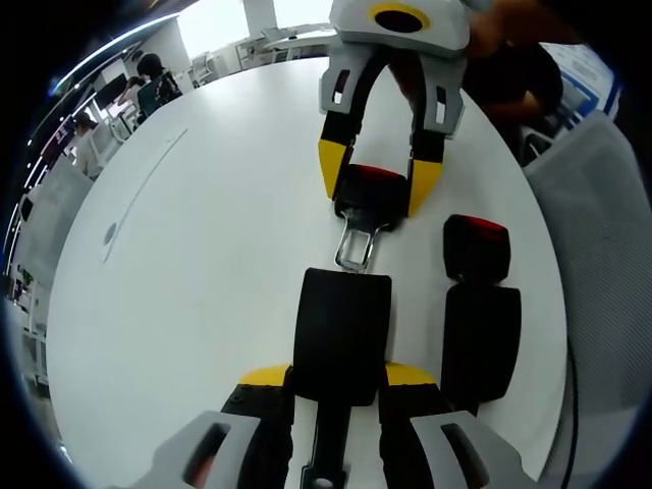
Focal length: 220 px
less depth (the surface at [224, 162] vs the surface at [428, 86]):
the surface at [428, 86]
nearest to cam (the surface at [327, 327]|the surface at [510, 216]):
the surface at [327, 327]
dist the surface at [510, 216] to the surface at [164, 301]:
36 cm
the surface at [164, 301] vs the surface at [366, 118] closest:
the surface at [164, 301]
measured depth of the surface at [399, 342]:
13 cm
the surface at [224, 162] ↔ the surface at [428, 86] distance:
23 cm
